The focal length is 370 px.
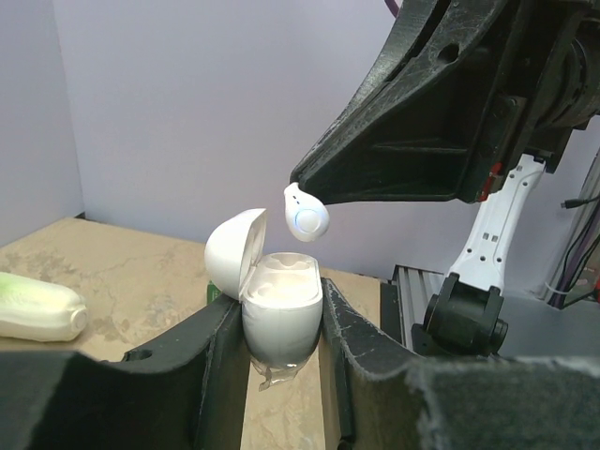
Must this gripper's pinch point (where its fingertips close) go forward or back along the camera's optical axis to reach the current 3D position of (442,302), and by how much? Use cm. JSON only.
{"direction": "forward", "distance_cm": 28.4}

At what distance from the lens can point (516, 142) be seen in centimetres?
16.1

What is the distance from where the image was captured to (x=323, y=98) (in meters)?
0.668

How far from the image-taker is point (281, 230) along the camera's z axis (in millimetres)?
784

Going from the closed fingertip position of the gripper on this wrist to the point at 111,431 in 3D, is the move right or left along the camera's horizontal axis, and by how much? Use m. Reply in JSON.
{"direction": "left", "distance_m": 0.016}

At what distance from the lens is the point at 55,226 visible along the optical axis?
76.5cm

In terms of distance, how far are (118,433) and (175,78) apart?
30.09 inches

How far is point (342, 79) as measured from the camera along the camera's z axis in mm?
648

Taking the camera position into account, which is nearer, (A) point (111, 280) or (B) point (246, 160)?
(A) point (111, 280)

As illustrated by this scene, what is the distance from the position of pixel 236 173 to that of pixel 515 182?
508mm

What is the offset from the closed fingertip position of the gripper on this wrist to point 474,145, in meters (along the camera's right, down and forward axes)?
(0.084, -0.061, 0.015)

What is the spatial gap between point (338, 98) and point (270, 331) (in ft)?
2.050

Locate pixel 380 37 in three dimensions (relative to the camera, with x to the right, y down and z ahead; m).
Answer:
(0.125, -0.322, 0.612)

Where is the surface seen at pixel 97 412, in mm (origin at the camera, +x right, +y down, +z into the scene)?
(-25, 22, 43)

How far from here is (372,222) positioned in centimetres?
74.5

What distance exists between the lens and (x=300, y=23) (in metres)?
0.628

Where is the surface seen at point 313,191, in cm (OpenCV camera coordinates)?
(0.3, -1.5, 14.9)

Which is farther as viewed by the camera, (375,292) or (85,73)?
(85,73)

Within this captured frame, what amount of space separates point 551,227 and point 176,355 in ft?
2.535

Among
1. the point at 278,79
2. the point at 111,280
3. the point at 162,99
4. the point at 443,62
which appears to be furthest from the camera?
the point at 162,99

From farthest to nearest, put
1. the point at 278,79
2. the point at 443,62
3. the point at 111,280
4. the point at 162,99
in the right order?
the point at 162,99 → the point at 278,79 → the point at 111,280 → the point at 443,62

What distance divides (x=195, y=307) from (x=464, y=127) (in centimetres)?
51.8

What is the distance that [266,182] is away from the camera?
750 mm

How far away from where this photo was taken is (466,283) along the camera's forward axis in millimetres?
436

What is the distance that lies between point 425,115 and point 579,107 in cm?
11.3

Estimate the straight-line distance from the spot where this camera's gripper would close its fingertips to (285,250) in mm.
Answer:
655
